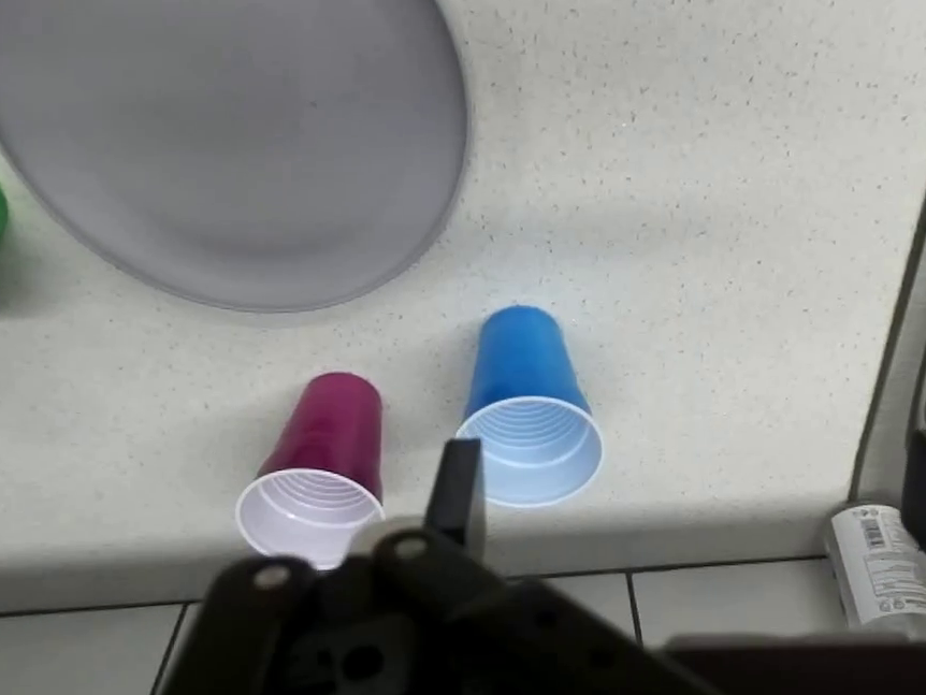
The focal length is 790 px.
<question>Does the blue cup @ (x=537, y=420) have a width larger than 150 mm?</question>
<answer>No.</answer>
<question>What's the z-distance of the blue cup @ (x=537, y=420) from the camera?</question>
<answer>51.1 cm.</answer>
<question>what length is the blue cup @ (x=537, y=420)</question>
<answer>12.6 cm.</answer>
